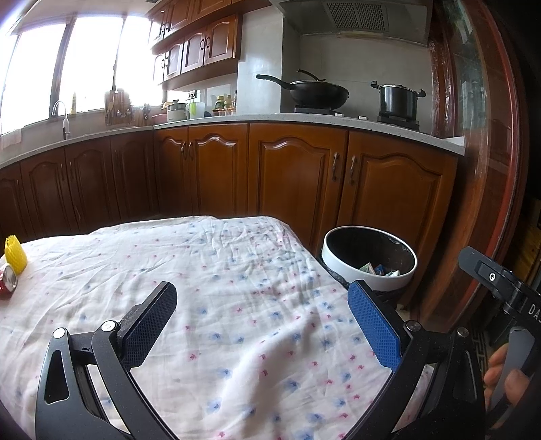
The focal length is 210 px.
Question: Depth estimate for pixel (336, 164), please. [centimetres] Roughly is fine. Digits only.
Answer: 74

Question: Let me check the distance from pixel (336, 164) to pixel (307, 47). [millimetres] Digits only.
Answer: 1025

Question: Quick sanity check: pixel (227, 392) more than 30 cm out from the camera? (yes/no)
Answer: no

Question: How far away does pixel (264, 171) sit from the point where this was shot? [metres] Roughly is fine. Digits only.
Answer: 0.93

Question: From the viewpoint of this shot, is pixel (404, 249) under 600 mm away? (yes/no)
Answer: yes

